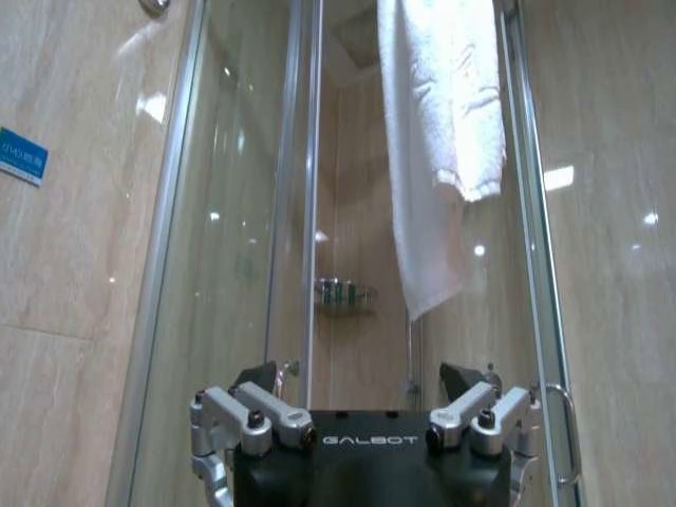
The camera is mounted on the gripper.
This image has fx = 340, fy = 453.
Measured from the camera, the closer of point (385, 245) and point (66, 466) is point (66, 466).
When point (459, 174) and point (601, 23) are compared by distance to the camera, the closer is point (459, 174).
In this image, the depth of point (649, 306) is roughly 0.973 m.
